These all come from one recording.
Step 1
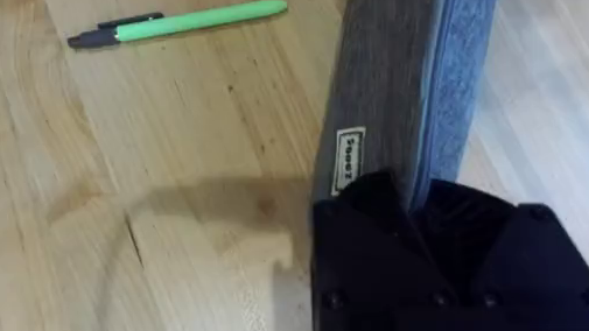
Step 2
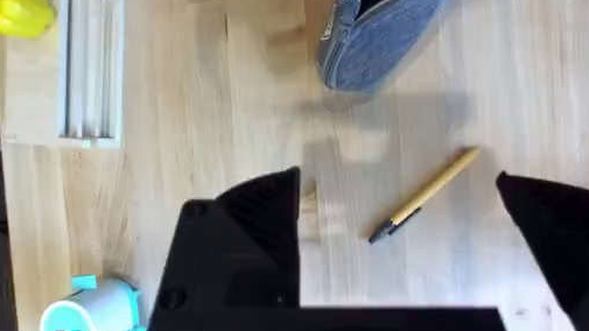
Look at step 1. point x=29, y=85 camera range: 289 millimeters
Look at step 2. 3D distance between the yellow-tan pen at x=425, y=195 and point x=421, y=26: 168 millimeters
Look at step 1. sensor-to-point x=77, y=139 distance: 282 millimeters
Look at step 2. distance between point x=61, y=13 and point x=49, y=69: 61 millimeters
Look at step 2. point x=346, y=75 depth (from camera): 410 millimeters
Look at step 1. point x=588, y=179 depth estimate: 267 millimeters
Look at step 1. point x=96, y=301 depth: 267 millimeters
